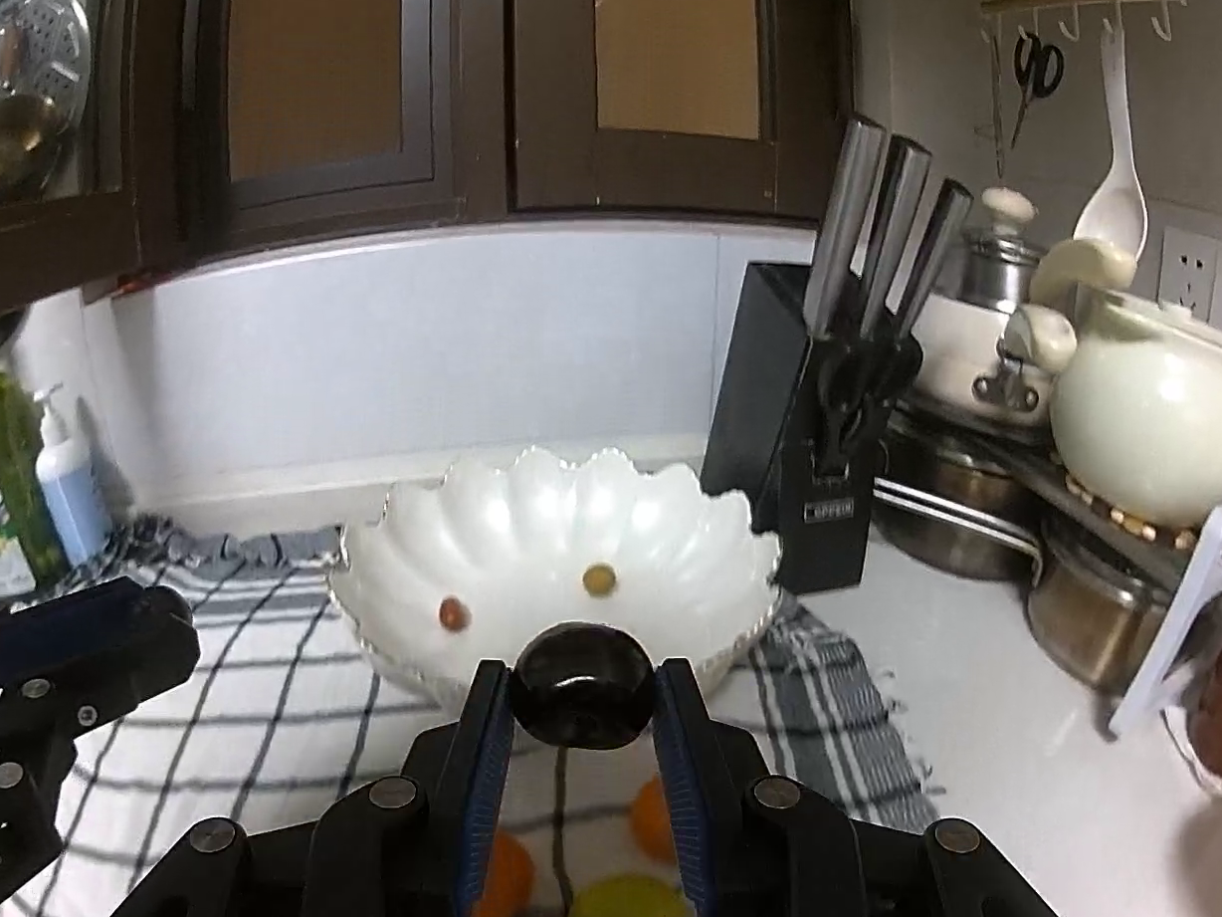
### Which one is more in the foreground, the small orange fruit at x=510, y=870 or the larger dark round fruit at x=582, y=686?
The larger dark round fruit.

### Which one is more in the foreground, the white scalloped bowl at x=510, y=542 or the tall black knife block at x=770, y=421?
The tall black knife block.

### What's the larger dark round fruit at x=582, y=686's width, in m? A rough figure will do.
About 0.03 m.

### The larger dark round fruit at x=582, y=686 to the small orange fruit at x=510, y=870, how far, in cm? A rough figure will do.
About 16 cm.

